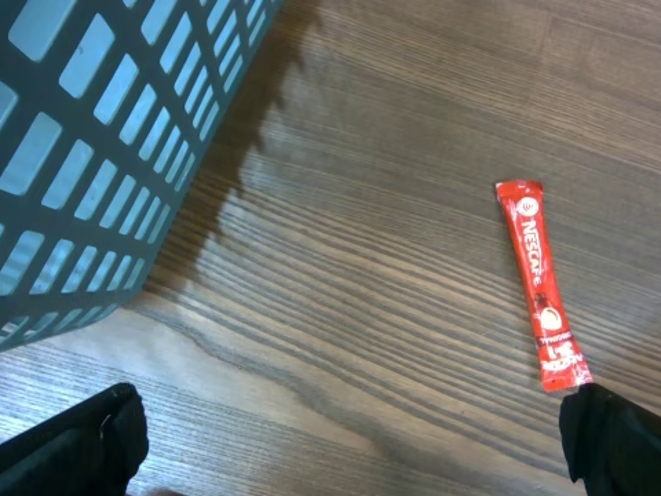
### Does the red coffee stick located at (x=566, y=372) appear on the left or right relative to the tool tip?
Right.

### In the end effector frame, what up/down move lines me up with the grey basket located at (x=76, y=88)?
Up by 5.5 cm.

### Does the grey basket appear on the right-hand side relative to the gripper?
No.

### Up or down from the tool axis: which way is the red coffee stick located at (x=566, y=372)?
Down.

